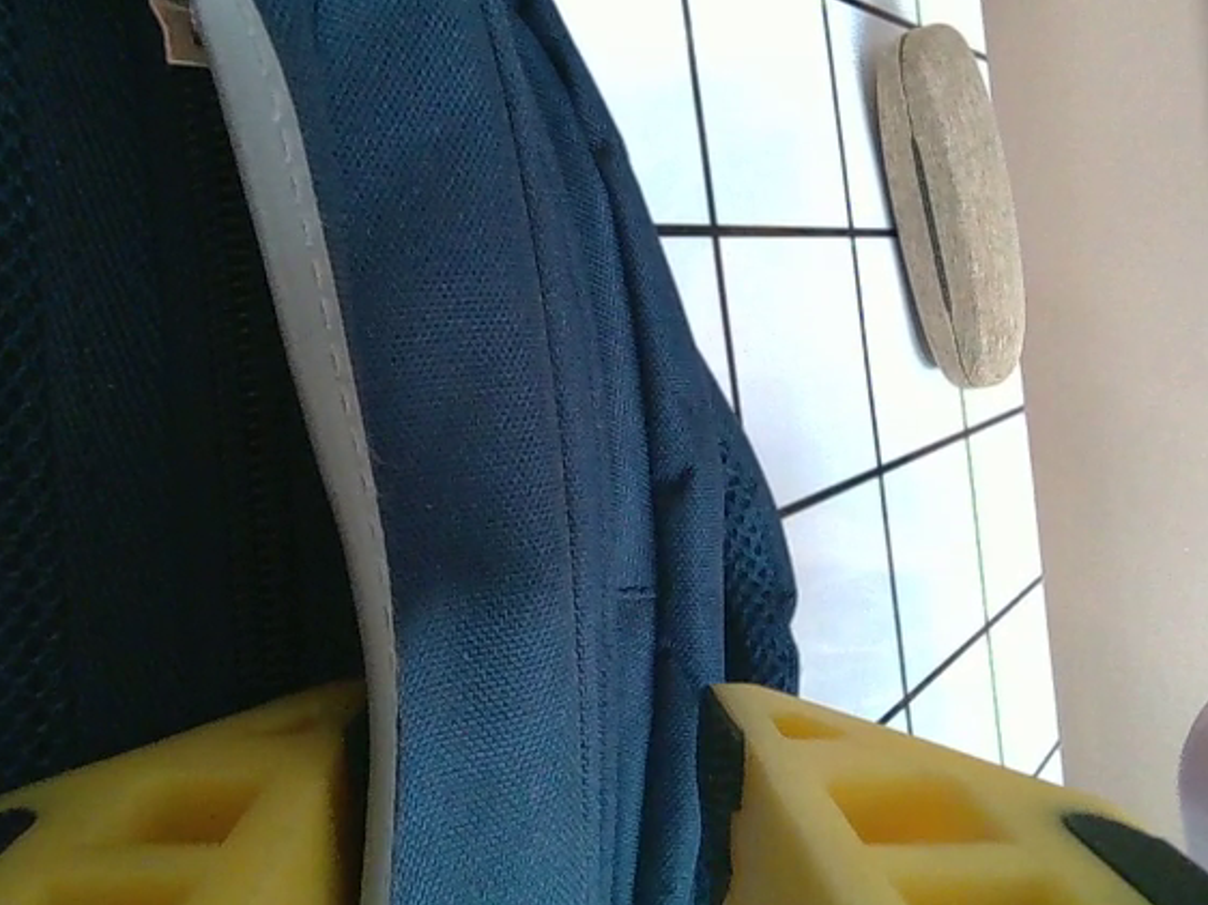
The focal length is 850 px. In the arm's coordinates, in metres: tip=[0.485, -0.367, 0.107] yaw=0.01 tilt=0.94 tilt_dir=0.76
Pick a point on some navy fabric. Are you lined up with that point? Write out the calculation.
Navy fabric: pixel (564, 478)
Going straight down, the gripper lands at: (546, 723)
Error right in the picture ~ -0.005 m (as if seen from straight overhead; perspective puts the point's pixel right of the landing spot)
Error up in the picture ~ 0.027 m
Picture right, in the arm's axes = (cos(yaw), sin(yaw)) = (cos(0.01), sin(0.01)) = (1.000, 0.010)
Picture up, in the arm's axes = (-sin(yaw), cos(yaw)) = (-0.010, 1.000)
Move = error right * picture right + error up * picture up = -0.005 * (1.000, 0.010) + 0.027 * (-0.010, 1.000) = (-0.005, 0.027) m
Goal = tip + move = (0.485, -0.367) + (-0.005, 0.027) = (0.480, -0.340) m
Distance to move = sqrt((-0.005)**2 + 0.027**2) = 0.027 m
Lined up (within 0.02 m)? 0.027 >= 0.02, so no
